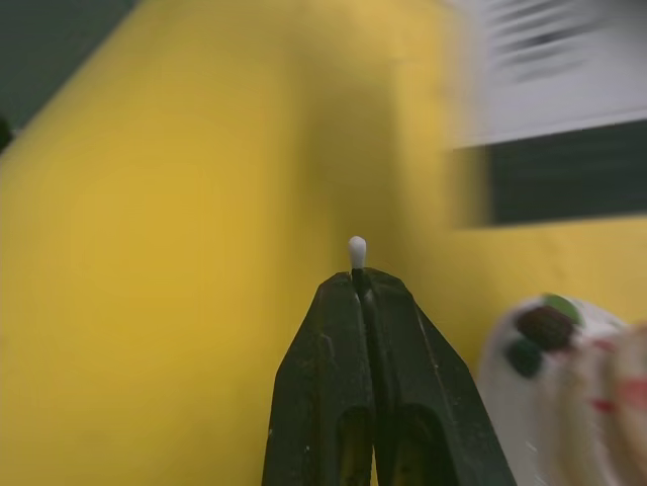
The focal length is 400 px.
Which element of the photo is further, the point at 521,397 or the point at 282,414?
the point at 521,397

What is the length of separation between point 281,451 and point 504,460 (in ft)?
0.100

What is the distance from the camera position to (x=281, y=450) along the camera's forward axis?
2.13 inches

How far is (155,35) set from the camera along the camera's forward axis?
0.190m

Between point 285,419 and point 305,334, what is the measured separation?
0.055 feet

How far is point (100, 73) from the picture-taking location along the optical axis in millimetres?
165

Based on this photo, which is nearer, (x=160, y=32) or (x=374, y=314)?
(x=374, y=314)

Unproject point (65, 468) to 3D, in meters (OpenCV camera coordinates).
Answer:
(-0.064, 0.056, 0.096)

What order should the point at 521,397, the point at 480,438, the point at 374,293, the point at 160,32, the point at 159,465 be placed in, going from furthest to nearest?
the point at 160,32 > the point at 521,397 > the point at 159,465 > the point at 374,293 > the point at 480,438

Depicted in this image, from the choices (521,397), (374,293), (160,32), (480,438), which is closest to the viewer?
(480,438)

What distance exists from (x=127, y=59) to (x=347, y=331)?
6.67 inches

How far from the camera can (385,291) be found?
3.10 inches

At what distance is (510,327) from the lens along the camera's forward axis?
15.4 centimetres

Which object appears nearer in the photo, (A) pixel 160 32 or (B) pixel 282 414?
(B) pixel 282 414

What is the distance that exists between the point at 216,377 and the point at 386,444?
72 mm

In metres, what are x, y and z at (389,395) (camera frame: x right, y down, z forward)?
(0.010, 0.024, 0.061)

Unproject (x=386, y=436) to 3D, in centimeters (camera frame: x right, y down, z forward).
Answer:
(1.0, 3.0, 6.1)

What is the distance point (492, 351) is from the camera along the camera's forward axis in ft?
0.506

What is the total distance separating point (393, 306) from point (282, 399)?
27 millimetres

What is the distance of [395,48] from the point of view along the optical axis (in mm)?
273

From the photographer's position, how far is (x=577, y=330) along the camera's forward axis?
0.142 meters

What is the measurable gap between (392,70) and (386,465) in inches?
9.59

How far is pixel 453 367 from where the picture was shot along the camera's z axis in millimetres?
64
